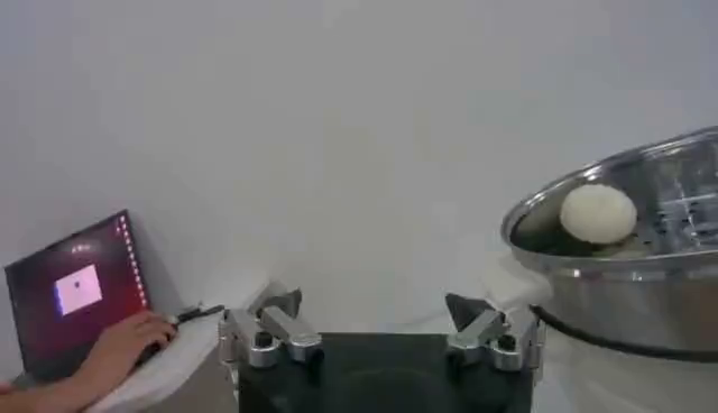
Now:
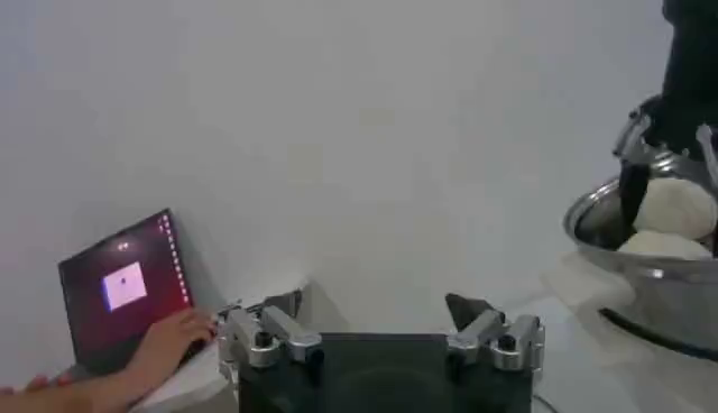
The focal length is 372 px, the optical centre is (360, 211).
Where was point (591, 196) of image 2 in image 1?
[527, 203]
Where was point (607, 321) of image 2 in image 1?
[535, 317]
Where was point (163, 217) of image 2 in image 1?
[120, 218]
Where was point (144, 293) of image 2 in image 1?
[99, 297]
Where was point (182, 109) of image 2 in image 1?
[141, 109]
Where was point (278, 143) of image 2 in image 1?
[240, 145]
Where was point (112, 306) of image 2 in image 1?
[64, 311]
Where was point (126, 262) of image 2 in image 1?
[80, 264]
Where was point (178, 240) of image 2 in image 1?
[136, 242]
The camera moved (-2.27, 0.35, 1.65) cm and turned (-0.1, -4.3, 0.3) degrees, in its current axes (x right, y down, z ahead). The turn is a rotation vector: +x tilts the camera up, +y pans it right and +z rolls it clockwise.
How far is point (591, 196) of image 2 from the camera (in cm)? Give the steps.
Match in image 1: (527, 203)
Lens distortion: small
Without the rotation = (527, 203) rotated by (0.1, 4.3, -0.3) degrees = (562, 201)
Shift in x = 562 - 591 = -29 px
Pixels from centre = 562 - 360 = 202 px
Depth = (focal length · move right - pixels from centre · move ahead) / shift = (372 · (-2.27) - 202 · 1.65) / (-29) = (-844.44 - 333.3) / (-29) = -1177.74 / (-29) = 40.6 cm
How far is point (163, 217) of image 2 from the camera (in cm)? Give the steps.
Match in image 1: (120, 218)
Lens distortion: small
Without the rotation = (120, 218) rotated by (0.1, 4.3, -0.3) degrees = (158, 218)
Shift in x = 158 - 163 = -5 px, too small to triangulate
Estimated depth ≈ 84.0 cm
